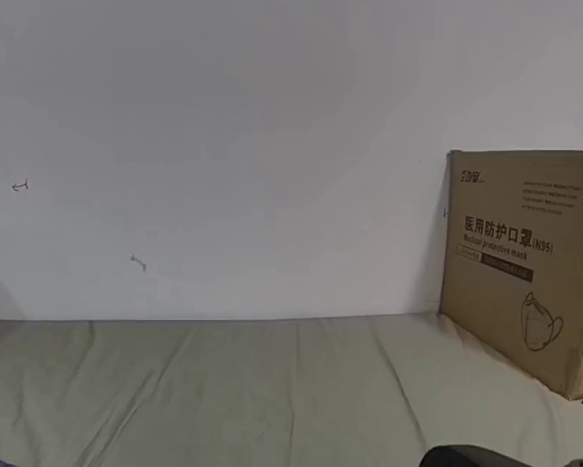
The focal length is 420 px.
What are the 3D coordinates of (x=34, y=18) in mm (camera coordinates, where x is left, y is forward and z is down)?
(662, 909, -612)

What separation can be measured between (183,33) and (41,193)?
579 millimetres

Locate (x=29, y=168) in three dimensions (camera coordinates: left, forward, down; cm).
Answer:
(68.9, 96.6, -18.6)

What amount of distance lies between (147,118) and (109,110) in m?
0.105

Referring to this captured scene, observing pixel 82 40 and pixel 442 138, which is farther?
pixel 442 138

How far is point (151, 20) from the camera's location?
0.991 m

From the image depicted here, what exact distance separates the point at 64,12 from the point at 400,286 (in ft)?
4.065

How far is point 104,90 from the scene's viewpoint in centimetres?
99.0

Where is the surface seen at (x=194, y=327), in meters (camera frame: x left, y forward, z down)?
(0.245, 1.050, 0.242)

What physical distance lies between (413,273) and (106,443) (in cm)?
99.3

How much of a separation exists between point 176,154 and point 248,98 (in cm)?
24.0

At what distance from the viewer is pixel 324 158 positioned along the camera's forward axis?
1.153 meters

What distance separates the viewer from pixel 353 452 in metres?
0.579

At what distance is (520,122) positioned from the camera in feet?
4.195

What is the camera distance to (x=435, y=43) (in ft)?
3.855

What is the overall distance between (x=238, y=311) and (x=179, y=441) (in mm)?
596

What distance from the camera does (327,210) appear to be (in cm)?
117.5

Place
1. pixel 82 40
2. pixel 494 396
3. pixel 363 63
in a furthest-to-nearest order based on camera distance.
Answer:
1. pixel 363 63
2. pixel 82 40
3. pixel 494 396

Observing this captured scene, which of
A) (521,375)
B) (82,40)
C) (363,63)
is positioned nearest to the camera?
(521,375)

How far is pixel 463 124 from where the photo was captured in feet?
4.046

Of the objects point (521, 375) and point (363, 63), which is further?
point (363, 63)

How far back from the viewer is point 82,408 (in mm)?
614

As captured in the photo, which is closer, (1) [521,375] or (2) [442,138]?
(1) [521,375]
